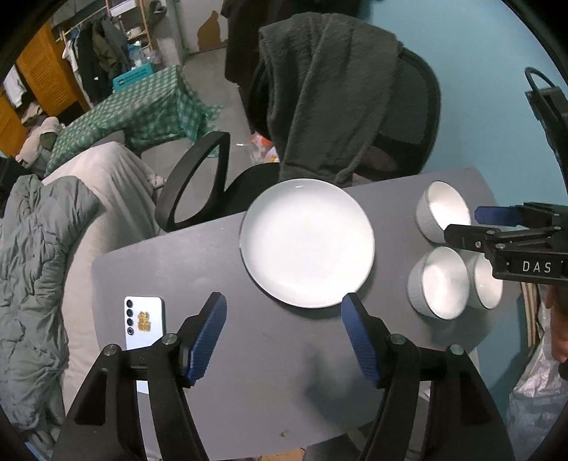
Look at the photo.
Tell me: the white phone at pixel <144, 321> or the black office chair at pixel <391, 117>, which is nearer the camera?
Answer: The white phone
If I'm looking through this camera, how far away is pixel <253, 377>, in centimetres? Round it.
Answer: ~25 centimetres
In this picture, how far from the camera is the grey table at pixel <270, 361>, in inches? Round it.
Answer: ~10 inches
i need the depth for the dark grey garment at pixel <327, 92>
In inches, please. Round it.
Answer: ~15 inches
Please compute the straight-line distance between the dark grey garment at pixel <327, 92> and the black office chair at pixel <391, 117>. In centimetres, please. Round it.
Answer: ~15 centimetres
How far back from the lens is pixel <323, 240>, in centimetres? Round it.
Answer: ~30 centimetres
